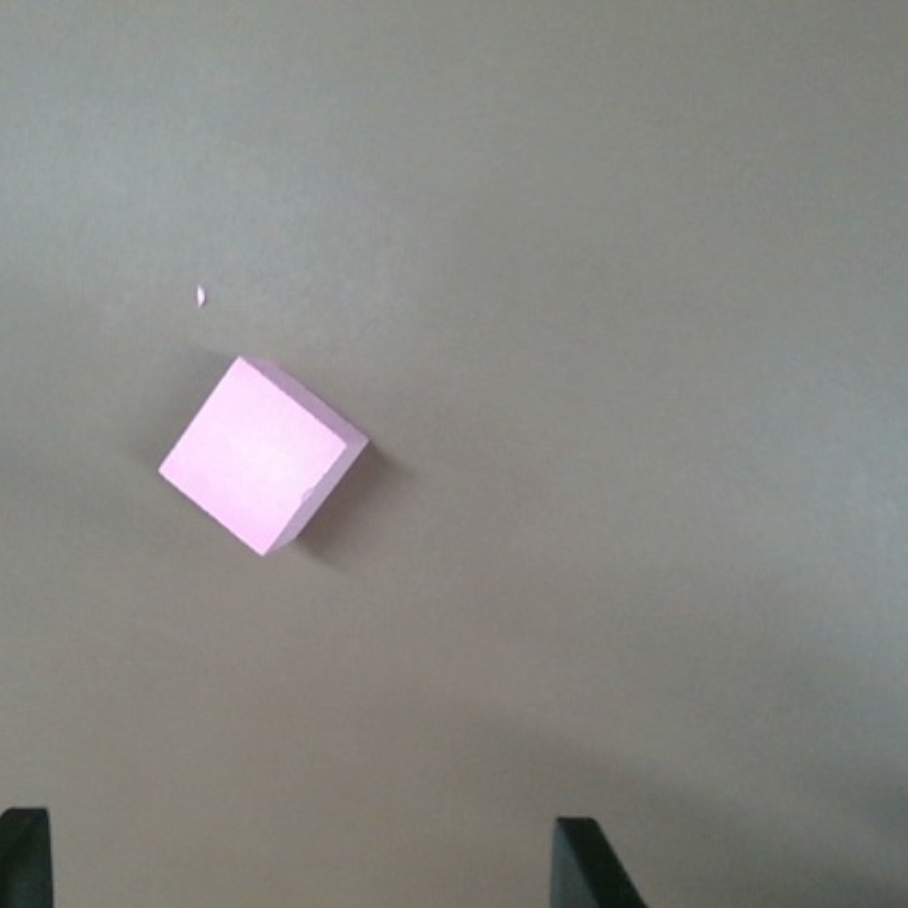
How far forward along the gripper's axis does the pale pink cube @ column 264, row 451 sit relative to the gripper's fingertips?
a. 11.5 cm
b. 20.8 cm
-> b.
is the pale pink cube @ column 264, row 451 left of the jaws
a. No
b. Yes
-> b.
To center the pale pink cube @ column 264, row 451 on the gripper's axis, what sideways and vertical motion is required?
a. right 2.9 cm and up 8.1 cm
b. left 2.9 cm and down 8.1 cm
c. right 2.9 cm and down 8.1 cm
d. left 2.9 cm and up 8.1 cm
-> d.
